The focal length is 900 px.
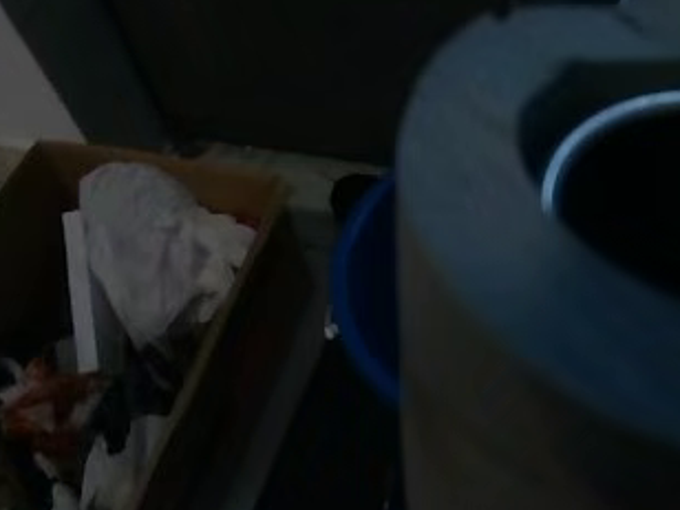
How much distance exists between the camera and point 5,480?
2.946ft

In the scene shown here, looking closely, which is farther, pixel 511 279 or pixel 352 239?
pixel 352 239

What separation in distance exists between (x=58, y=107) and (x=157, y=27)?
143mm

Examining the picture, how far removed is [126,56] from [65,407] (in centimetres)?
45.3

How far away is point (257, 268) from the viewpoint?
0.904 metres

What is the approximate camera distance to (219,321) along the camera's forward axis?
2.790ft

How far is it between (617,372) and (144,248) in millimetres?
965

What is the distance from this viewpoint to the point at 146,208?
98.3 centimetres

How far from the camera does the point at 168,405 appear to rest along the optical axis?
89.4cm

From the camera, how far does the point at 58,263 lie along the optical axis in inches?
42.71

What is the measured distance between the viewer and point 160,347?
0.978 metres

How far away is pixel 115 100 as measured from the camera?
114.9 centimetres

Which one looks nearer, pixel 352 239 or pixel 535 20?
pixel 535 20

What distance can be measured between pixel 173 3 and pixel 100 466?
517 mm

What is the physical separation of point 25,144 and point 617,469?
4.010 feet

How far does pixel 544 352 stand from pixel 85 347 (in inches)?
37.53

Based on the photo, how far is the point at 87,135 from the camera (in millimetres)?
1124

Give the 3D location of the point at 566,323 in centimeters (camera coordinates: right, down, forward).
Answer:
(1.0, 0.3, 4.1)

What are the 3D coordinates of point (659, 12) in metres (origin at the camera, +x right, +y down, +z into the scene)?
(0.021, -0.016, 0.059)

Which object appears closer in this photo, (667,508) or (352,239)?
(667,508)

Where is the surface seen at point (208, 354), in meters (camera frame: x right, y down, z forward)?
(-0.117, 0.090, 0.834)
